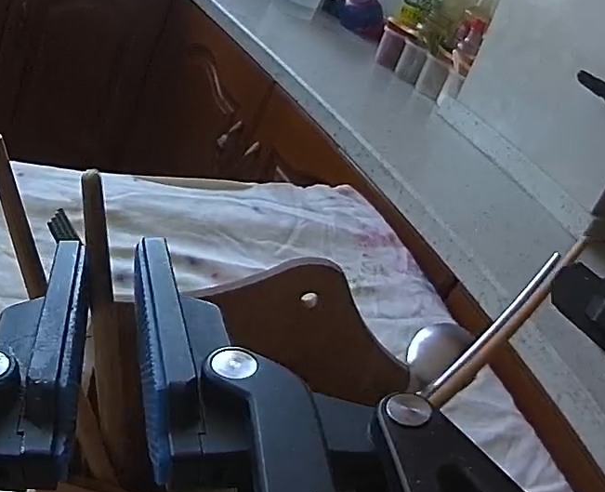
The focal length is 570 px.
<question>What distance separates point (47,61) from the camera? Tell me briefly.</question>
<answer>About 109.5cm from the camera.</answer>
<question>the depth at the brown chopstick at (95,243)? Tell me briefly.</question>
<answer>It's roughly 12.2cm from the lens.</answer>
